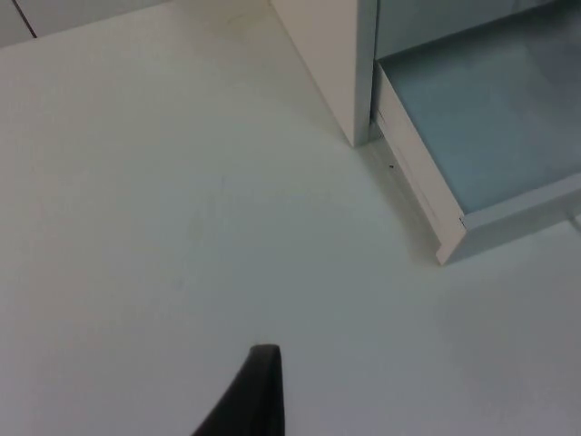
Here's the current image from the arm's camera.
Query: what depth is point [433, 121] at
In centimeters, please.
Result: It's 51.7 centimeters away.
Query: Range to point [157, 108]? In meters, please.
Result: The depth is 0.554 meters.
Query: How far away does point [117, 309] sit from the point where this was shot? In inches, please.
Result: Its depth is about 17.6 inches.
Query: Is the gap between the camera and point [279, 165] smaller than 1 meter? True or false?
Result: true
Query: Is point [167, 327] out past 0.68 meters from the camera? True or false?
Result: false
